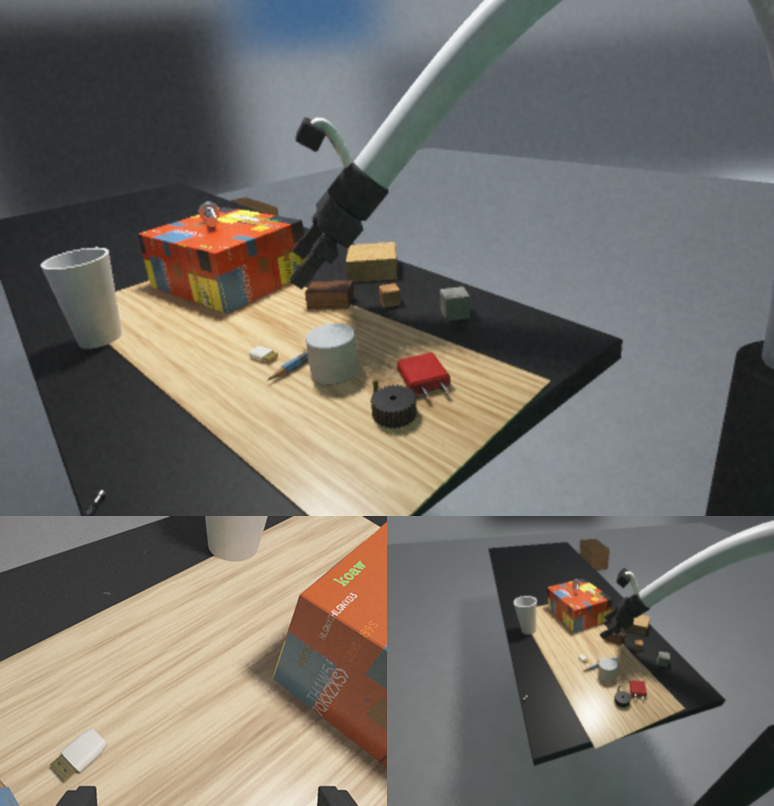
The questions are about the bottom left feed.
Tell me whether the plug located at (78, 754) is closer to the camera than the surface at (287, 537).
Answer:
Yes.
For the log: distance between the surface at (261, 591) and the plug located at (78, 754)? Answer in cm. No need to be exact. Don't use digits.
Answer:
Twenty centimetres.
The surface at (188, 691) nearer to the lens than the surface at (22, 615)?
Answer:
Yes.
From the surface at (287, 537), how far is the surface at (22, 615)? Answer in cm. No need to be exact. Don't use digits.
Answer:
Twenty-six centimetres.
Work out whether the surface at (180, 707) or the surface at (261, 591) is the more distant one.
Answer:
The surface at (261, 591).
